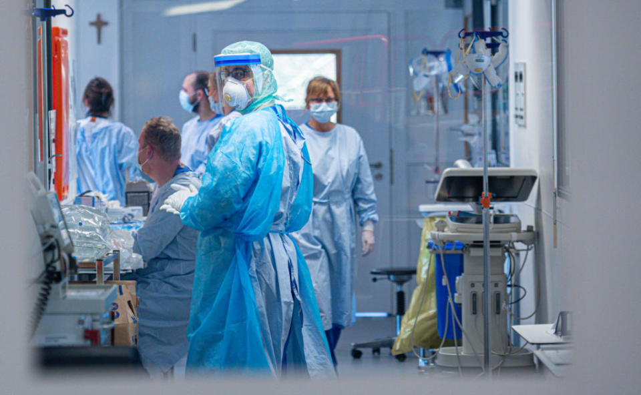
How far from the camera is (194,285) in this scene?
18.3 feet

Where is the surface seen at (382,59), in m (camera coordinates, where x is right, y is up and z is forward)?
(0.43, 0.95, 11.30)

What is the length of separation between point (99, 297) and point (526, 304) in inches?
187

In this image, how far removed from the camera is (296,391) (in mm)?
3641

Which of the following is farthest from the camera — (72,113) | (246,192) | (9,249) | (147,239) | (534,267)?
(72,113)

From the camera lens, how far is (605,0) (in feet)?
12.1

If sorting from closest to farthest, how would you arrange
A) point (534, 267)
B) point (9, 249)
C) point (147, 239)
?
point (9, 249)
point (147, 239)
point (534, 267)

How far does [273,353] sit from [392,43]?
20.0ft

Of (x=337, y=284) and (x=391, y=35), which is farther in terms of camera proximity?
(x=391, y=35)

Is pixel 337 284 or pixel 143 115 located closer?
pixel 337 284

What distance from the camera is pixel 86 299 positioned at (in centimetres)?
392

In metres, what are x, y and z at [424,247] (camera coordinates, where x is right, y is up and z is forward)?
(0.57, -0.27, 8.99)

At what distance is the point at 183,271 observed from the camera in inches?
267

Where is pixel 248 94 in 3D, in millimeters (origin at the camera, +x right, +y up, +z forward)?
(-252, 360, 5723)

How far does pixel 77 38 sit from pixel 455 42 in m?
2.56

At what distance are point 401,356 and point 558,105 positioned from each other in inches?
123

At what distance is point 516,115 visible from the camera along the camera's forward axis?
29.5ft

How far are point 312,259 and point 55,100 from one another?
1551mm

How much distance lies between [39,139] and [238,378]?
9.92ft

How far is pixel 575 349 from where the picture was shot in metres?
3.77

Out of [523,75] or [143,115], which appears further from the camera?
[143,115]

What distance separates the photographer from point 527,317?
307 inches

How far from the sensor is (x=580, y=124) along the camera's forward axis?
3.77 m
